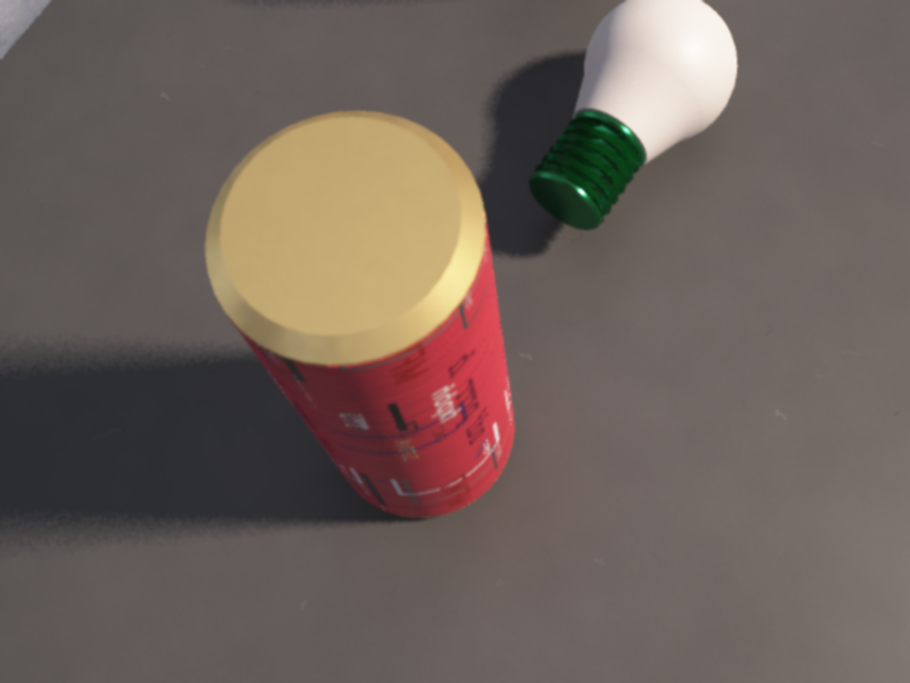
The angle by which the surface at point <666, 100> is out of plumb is 46 degrees.
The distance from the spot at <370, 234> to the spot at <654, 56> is 6 inches.
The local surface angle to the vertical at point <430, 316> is 45 degrees.
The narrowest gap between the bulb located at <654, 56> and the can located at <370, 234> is 2 inches.
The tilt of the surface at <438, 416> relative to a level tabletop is 90 degrees.
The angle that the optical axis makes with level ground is 68 degrees.
